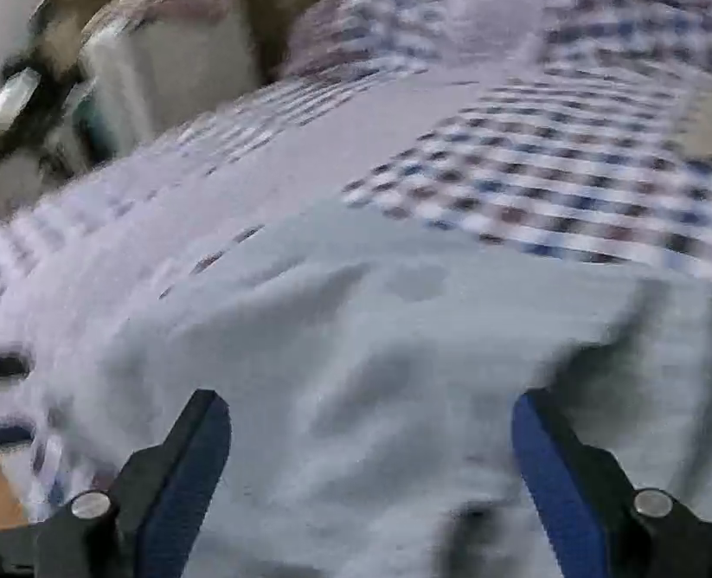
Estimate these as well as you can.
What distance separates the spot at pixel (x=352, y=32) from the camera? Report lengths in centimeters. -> 100.3 cm.
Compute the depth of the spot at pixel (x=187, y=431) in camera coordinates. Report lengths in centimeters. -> 9.5 cm.
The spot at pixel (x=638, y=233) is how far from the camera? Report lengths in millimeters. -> 366 mm.
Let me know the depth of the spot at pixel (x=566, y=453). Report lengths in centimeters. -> 8.6 cm.
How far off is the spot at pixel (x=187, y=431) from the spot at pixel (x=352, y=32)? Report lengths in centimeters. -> 106.2 cm.
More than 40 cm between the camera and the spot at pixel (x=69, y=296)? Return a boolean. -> True
